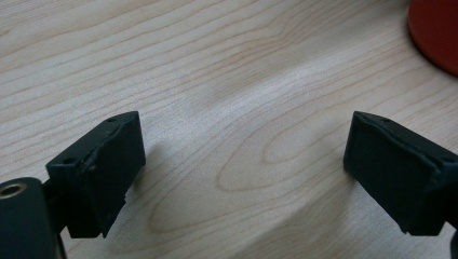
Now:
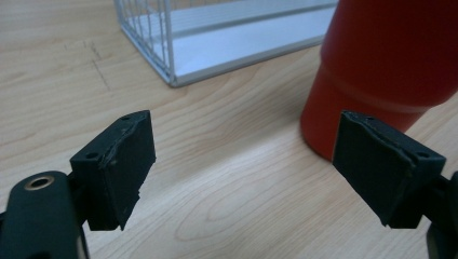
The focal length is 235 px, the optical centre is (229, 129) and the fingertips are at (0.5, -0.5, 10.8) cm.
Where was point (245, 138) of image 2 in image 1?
[317, 38]
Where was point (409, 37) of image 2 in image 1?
out of view
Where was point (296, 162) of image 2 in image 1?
[399, 77]
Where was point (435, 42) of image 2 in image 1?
out of view
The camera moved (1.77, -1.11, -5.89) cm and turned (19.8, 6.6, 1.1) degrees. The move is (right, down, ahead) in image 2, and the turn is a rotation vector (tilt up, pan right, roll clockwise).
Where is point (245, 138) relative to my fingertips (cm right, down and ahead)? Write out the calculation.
Same point in image 1: (317, 38)
Lens distortion: small
With the camera's turn undone = (317, 38) rotated by (-19.8, -6.6, -1.1) degrees = (282, 124)
Disparity in x = 282 - 245 = 37 px
Pixels from centre = 282 - 229 = 53 px
Depth = (focal length × move right - pixels from centre × move ahead) / disparity = (235 × 1.77 - 53 × (-5.89)) / 37 = (415.95 - (-312.17)) / 37 = 728.12 / 37 = 19.7 cm
Right of the camera = (x - centre x) × depth / focal length = (245 - 229) × 19.7 / 235 = 1.3 cm
Down from the camera = (y - centre y) × depth / focal length = (138 - 129) × 19.7 / 235 = 0.8 cm
From the fingertips = (right, down, depth) - fingertips = (1.3, 0.8, 19.7) - (0.5, -0.5, 10.8) = (0.8, 1.3, 8.9) cm
Between the fingers? no
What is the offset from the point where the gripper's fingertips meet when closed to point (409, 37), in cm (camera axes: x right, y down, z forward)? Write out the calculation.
Same point in image 1: out of view, so can't triangulate
Depth ≈ 11.3 cm
Right of the camera ≈ 8.8 cm
Down from the camera ≈ -4.5 cm
From the fingertips = (right, down, depth) - fingertips = (8.8, -4.5, 11.3) - (0.5, -0.5, 10.8) = (8.3, -4.0, 0.5) cm
Between the fingers? no
